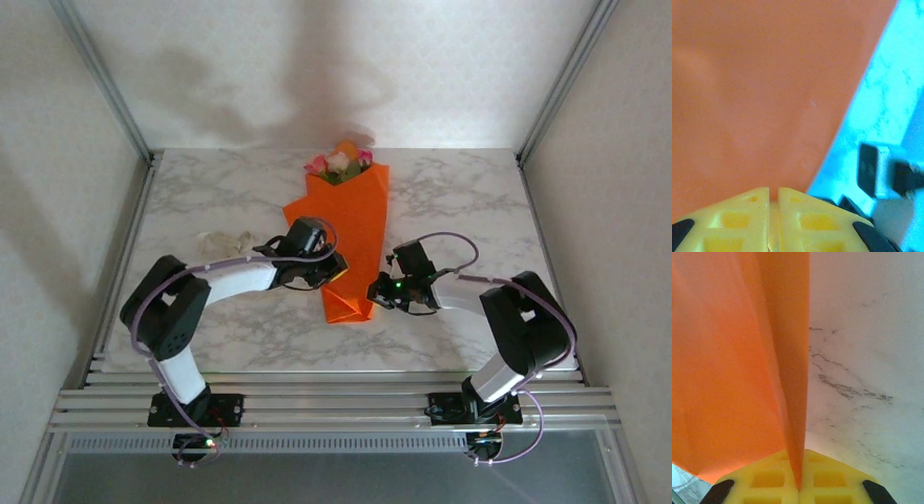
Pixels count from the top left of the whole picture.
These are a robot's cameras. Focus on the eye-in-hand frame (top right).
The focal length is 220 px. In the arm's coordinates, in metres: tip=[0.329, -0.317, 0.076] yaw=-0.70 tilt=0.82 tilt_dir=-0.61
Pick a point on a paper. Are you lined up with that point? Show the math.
Paper: pixel (707, 99)
Spot straight below the gripper: (702, 149)
Gap right in the image: about 0.008 m
Gap up in the image: about 0.030 m
Image right, in the arm's axes = (cos(yaw), sin(yaw)) = (cos(-0.70), sin(-0.70)) = (0.765, -0.644)
Image up, in the arm's axes = (-sin(yaw), cos(yaw)) = (0.644, 0.765)
Move = gap right * image right + gap up * image up = 0.008 * (0.765, -0.644) + 0.030 * (0.644, 0.765) = (0.025, 0.018) m
New position = tip + move = (0.329, -0.317) + (0.025, 0.018) = (0.354, -0.299) m
Length of the move = sqrt(0.025^2 + 0.018^2) = 0.031 m
Lined up (within 0.02 m)? 0.031 >= 0.02, so no
